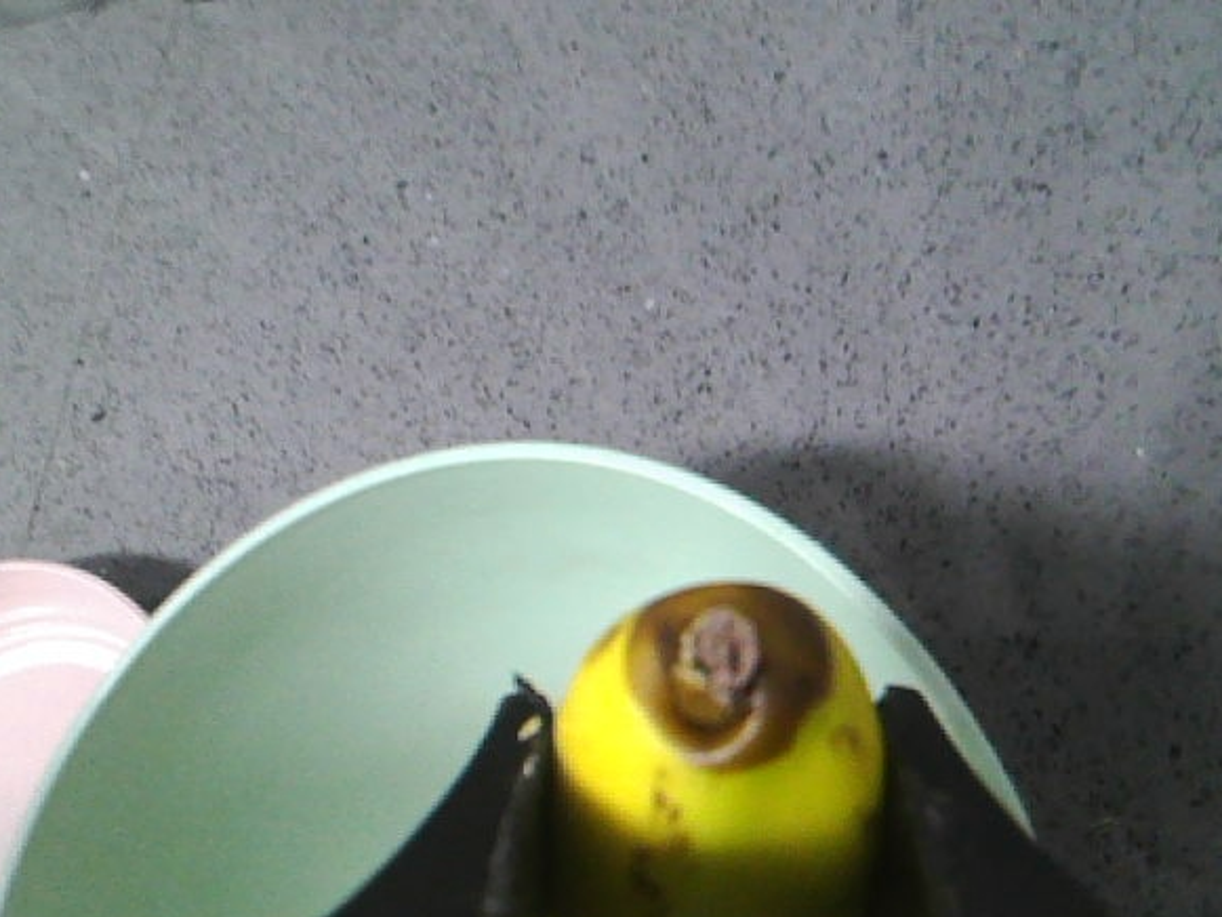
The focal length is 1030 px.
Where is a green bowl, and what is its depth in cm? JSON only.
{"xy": [314, 688], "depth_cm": 23.6}
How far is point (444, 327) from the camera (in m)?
0.335
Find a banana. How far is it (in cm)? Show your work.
Pixel: (716, 814)
Endpoints: (554, 790), (877, 813)
Size in pixels = √((877 - 554)² + (813 - 790)²) = 324 px
Real size ≈ 2.8 cm
Distance = focal length × real size / size in pixels = 1030 × 2.8 / 324 = 8.9 cm
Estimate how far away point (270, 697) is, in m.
0.231
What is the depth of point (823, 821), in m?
0.086
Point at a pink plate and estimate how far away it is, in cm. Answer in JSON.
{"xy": [66, 625], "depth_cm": 32.8}
